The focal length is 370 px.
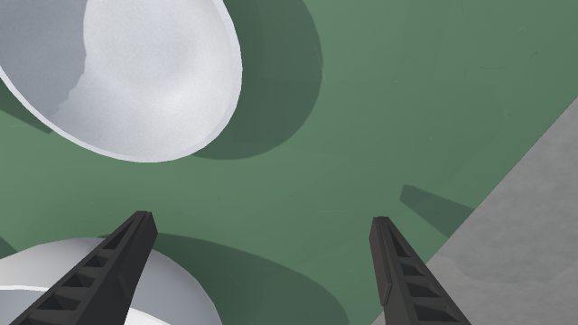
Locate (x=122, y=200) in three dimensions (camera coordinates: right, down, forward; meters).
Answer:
(-0.097, 0.022, 0.216)

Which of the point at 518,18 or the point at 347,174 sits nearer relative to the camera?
the point at 518,18

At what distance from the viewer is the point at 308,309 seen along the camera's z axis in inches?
10.72

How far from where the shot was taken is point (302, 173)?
195mm

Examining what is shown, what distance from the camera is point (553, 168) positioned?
1272 mm

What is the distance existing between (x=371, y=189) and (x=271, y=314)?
0.463 ft

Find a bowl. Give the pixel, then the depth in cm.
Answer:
(124, 72), 16.2 cm

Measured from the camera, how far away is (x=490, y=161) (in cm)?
18.3

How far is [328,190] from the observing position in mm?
201

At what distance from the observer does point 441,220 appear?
0.210 m

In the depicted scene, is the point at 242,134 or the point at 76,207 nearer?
the point at 242,134

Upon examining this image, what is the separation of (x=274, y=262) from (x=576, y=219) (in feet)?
5.281

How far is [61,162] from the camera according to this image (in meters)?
0.201

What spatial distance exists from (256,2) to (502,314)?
213.0 cm

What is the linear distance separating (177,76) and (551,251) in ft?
5.932

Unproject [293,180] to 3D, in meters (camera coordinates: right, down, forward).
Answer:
(0.002, 0.009, 0.198)

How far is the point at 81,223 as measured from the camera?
23.0 centimetres
